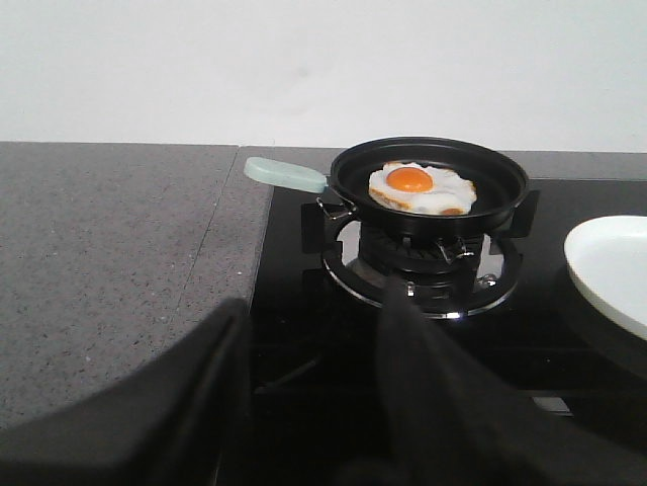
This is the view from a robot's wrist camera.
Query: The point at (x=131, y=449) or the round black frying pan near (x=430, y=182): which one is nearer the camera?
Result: The point at (x=131, y=449), I think.
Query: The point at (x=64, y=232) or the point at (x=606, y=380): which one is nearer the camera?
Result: The point at (x=606, y=380), I think.
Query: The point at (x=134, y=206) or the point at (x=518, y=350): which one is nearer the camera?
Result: The point at (x=518, y=350), I think.
